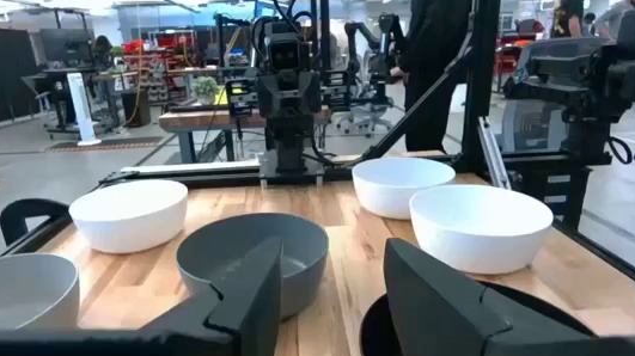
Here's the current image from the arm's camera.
The remaining forward travel before the fingers are even with the grey bowl at (221, 241) is 0.30m.
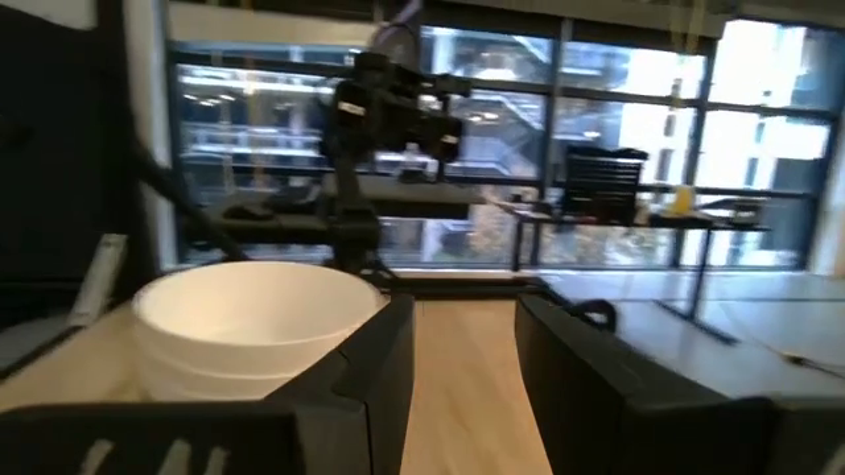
The remaining forward travel before the fingers are even with the white bowl at (242, 318) is 0.21m.
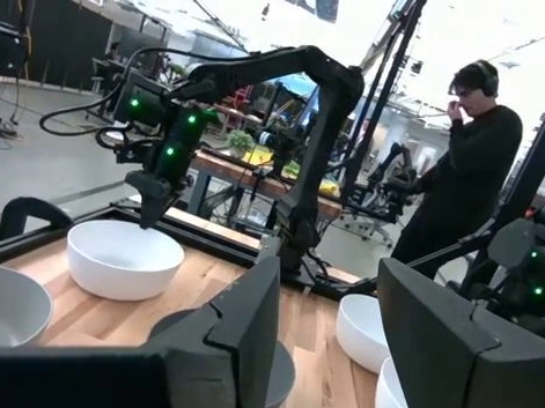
The remaining forward travel before the fingers are even with the darker grey bowl at (284, 370) is 0.22m.
